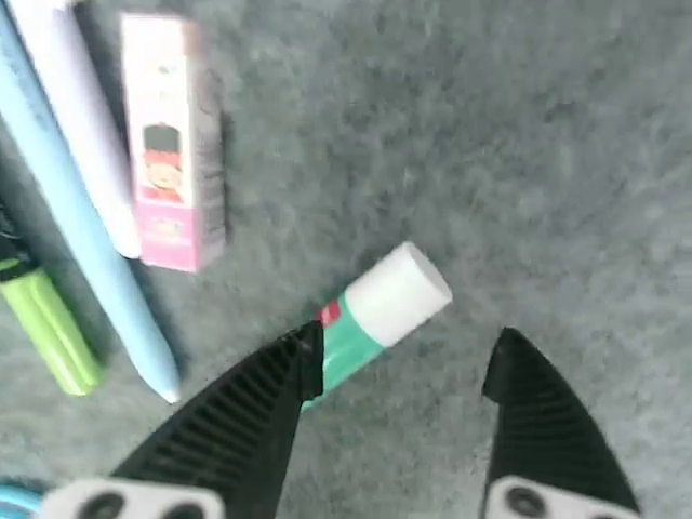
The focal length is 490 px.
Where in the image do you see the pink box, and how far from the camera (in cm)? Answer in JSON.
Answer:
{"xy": [169, 200], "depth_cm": 12.1}

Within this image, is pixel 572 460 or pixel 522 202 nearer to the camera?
pixel 572 460

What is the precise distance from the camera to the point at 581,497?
7.5 centimetres

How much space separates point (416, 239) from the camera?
0.14 meters

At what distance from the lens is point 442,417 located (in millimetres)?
159

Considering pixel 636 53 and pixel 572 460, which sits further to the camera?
pixel 636 53

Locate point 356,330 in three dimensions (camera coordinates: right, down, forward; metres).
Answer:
(0.000, 0.019, 0.129)

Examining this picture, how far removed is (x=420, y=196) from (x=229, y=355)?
0.08 meters

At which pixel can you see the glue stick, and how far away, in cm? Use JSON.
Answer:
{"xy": [373, 311], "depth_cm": 12.7}

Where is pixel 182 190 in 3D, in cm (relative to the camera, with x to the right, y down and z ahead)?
(-4.2, -1.7, 11.9)

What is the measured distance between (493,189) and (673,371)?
0.08 metres

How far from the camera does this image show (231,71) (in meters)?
0.12

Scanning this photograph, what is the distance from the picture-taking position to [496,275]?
139mm

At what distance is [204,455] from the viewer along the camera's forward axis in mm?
85

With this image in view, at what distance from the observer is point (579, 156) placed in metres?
0.12

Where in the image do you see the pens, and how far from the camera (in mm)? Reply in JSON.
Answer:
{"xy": [76, 233], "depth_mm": 129}

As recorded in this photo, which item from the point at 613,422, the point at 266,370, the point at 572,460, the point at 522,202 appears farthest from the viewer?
the point at 613,422

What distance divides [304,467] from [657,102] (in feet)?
0.50

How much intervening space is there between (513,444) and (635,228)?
77mm

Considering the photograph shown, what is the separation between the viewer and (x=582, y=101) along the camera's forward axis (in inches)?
4.73
